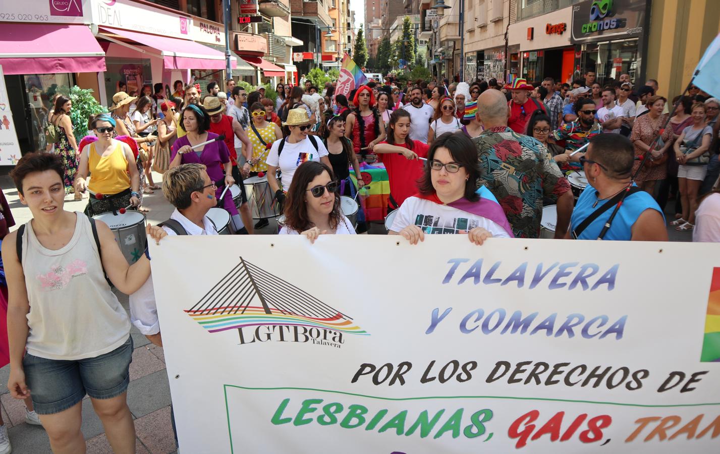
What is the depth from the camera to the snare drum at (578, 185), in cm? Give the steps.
Edge pixels: (568, 173), (577, 199)
True span across the line of sight ≈ 28.4 cm
Span in pixels = sqrt((577 - 568)^2 + (199 - 173)^2) = 28 px
Focal length ≈ 550 px
Distance = focal length * true span / span in pixels = 550 * 28.4 / 28 = 557.9 cm
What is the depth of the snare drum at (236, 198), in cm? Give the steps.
Edge pixels: (233, 184), (240, 207)
True span across the line of sight ≈ 25.8 cm
Span in pixels = sqrt((240 - 233)^2 + (207 - 184)^2) = 24 px
Distance = focal length * true span / span in pixels = 550 * 25.8 / 24 = 591.2 cm
